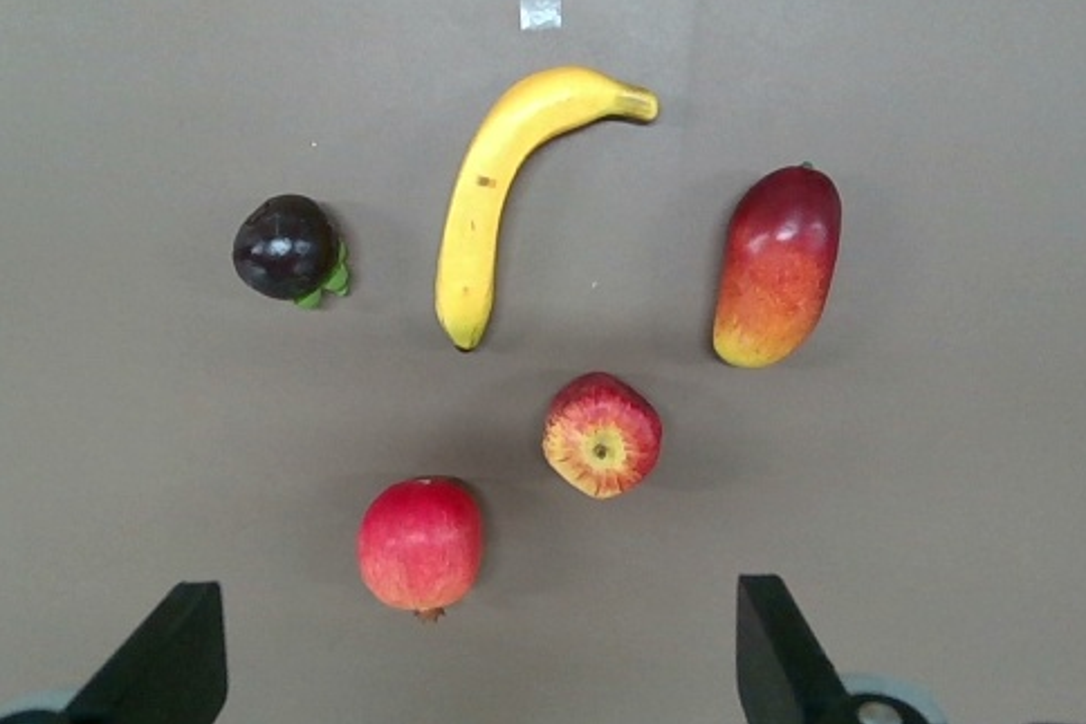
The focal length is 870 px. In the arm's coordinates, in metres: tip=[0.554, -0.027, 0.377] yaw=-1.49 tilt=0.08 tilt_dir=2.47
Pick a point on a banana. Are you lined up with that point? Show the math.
Banana: at (546, 104)
Where the gripper would land: (559, 278)
Gap right in the picture: about -0.003 m
Gap up in the picture: about 0.106 m
Picture right, in the arm's axes = (cos(yaw), sin(yaw)) = (cos(-1.49), sin(-1.49)) = (0.081, -0.997)
Picture up, in the arm's axes = (-sin(yaw), cos(yaw)) = (0.997, 0.081)
Move = gap right * picture right + gap up * picture up = -0.003 * (0.081, -0.997) + 0.106 * (0.997, 0.081) = (0.105, 0.012) m
Target = tip + move = (0.554, -0.027) + (0.105, 0.012) = (0.659, -0.015) m
Length of the move = sqrt(0.105^2 + 0.012^2) = 0.106 m
Lined up (within 0.02 m)? 0.106 >= 0.02, so no
